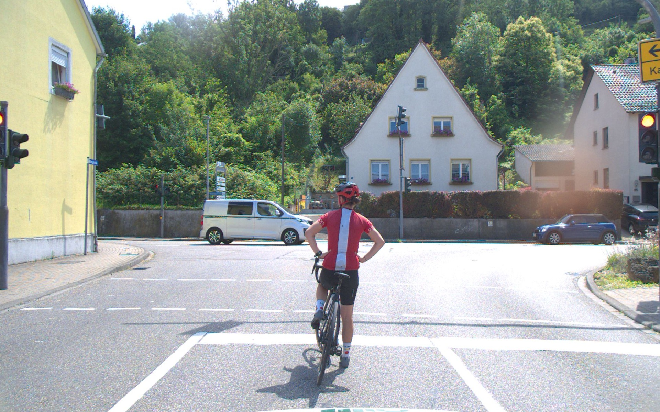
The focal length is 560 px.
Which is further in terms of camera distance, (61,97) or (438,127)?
(438,127)

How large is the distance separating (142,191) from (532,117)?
55342 millimetres

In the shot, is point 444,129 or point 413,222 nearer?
point 413,222

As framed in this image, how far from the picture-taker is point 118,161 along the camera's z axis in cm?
4147

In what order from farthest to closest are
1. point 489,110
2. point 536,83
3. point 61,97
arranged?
point 536,83 → point 489,110 → point 61,97

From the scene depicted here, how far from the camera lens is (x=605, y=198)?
29.3 m

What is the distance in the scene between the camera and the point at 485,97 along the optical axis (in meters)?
71.8

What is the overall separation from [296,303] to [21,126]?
375 inches

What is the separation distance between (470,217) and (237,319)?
2416cm

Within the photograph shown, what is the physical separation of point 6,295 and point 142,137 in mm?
34837

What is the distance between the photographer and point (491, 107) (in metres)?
65.8

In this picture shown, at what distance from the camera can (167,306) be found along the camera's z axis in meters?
8.62

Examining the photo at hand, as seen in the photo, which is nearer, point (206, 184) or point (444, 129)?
point (206, 184)

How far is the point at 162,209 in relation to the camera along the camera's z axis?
31.5 meters

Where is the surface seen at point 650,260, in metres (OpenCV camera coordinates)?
(6.59, 1.15, 11.58)

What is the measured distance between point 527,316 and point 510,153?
55.3m

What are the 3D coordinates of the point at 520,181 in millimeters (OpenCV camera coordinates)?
(15698, -1739, 46959)

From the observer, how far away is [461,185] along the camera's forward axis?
35.4m

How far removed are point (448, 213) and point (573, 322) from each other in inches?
898

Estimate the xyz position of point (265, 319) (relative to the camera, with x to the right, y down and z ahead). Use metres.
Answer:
(-0.93, 1.50, 7.46)

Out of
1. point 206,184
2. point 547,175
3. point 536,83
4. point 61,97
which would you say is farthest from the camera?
point 536,83

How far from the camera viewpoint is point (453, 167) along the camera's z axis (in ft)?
118

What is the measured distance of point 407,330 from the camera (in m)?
6.81
